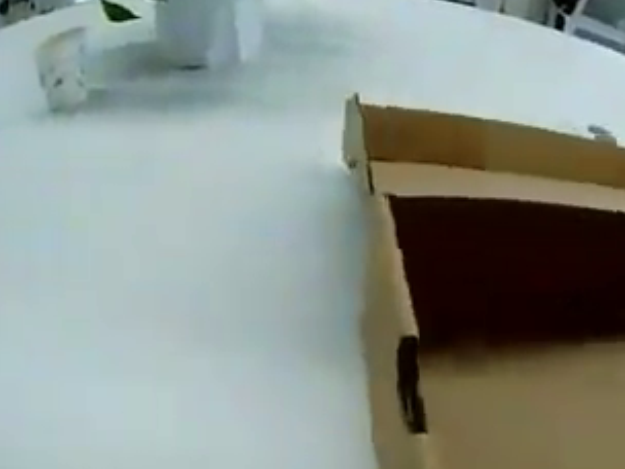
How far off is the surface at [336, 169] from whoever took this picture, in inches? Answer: 12.8 inches
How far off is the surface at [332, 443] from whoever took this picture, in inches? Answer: 6.9 inches
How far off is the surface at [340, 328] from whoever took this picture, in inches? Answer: 8.7 inches
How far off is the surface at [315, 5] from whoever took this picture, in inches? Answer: 29.1 inches
